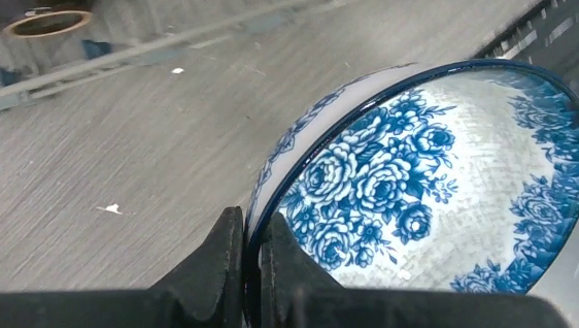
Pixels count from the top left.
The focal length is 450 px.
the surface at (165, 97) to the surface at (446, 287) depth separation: 178 millimetres.
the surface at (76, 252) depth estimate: 400 millimetres.
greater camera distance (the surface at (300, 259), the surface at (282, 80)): The surface at (282, 80).
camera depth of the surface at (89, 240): 396 millimetres.
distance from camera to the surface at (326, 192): 175 millimetres.
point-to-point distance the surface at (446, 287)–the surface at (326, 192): 65 millimetres.
